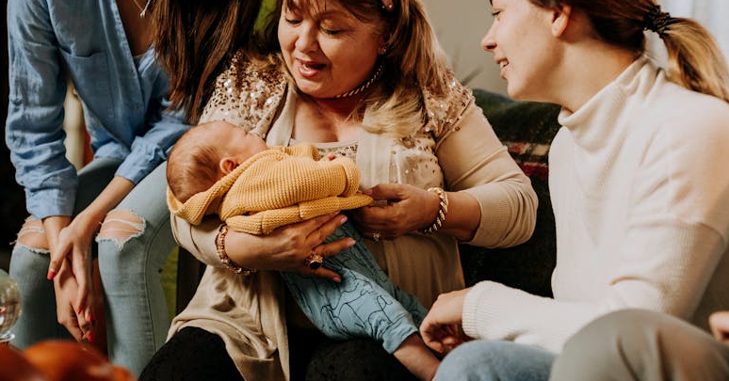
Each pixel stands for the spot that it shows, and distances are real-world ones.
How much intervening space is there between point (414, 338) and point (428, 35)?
0.65m

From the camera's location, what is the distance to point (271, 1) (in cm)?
236

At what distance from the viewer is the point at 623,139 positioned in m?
1.21

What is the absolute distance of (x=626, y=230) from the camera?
3.73ft

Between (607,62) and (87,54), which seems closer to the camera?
(607,62)

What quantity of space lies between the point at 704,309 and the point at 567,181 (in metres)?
0.30

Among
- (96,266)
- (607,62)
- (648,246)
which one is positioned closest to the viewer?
(648,246)

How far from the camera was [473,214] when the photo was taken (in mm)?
1629

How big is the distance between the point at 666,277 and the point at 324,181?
610 mm

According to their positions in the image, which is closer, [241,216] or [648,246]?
[648,246]

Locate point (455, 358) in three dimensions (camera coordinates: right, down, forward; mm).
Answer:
(101, 188, 1024)

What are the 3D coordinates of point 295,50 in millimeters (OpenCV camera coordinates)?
(-129, -260, 1702)

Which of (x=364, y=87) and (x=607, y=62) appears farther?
(x=364, y=87)

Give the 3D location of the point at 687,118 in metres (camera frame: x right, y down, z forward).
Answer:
(0.39, -0.09, 1.12)

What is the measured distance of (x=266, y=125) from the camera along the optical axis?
1722 millimetres

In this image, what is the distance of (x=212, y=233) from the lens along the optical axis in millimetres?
1590

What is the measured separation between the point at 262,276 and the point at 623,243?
692 millimetres

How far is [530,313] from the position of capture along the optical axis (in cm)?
115

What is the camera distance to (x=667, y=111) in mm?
1154

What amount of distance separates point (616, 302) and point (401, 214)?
1.79ft

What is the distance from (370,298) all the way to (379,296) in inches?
0.6

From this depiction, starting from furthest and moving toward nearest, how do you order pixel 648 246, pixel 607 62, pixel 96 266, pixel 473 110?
pixel 96 266
pixel 473 110
pixel 607 62
pixel 648 246

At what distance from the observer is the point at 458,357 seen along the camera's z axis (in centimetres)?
102
